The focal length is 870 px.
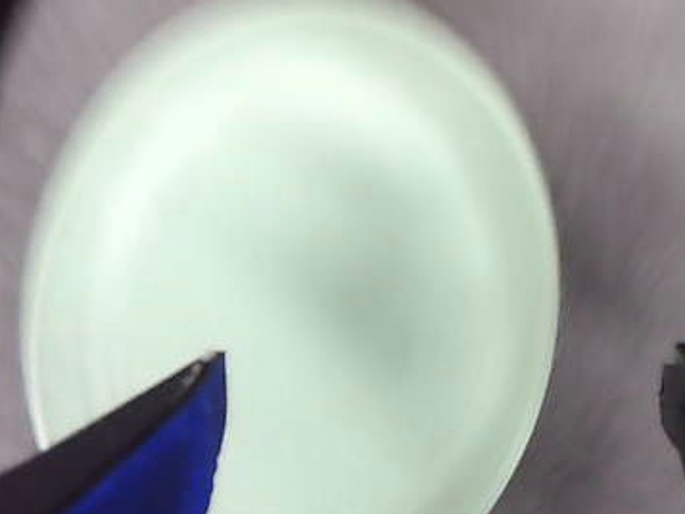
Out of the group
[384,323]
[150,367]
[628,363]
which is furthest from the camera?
[150,367]

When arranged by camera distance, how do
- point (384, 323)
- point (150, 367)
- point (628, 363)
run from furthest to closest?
point (150, 367), point (384, 323), point (628, 363)

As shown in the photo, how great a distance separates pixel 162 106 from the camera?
322 millimetres

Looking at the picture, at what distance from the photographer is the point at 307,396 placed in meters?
0.29

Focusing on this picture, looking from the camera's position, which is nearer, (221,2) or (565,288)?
(565,288)

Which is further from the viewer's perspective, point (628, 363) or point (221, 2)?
point (221, 2)

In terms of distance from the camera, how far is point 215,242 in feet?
1.04

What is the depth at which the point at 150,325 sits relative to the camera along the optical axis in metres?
0.33

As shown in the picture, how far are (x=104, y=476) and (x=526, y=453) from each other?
183mm

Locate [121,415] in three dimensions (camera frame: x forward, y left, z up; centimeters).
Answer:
(11.3, 2.7, -1.9)

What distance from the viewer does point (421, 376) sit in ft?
0.89

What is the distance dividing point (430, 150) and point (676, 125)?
7.6cm

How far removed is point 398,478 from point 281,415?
0.05m

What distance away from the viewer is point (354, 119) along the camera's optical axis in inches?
11.50

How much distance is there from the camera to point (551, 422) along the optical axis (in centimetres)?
25.6

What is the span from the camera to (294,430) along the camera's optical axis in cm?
29.4

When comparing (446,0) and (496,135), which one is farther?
(446,0)

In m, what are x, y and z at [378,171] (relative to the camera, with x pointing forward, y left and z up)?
(0.285, -0.012, 0.028)

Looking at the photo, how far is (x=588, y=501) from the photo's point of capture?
249 millimetres

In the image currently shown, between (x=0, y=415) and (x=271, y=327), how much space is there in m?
0.14

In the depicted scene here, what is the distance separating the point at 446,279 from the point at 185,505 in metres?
0.16

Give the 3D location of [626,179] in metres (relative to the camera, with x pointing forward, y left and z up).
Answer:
(0.249, -0.084, 0.023)

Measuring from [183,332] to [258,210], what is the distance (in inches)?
2.05
